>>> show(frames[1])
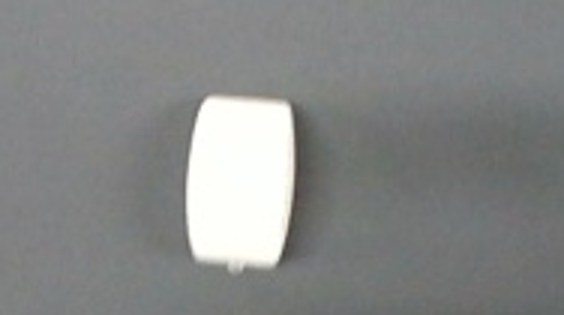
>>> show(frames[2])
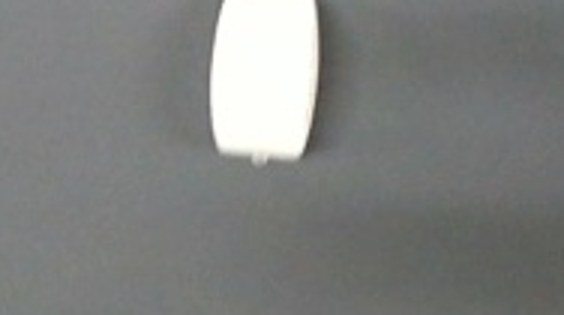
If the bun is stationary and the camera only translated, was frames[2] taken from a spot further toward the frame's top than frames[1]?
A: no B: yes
A: no

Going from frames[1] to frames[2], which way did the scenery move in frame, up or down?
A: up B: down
A: up

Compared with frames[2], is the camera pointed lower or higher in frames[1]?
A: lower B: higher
B: higher

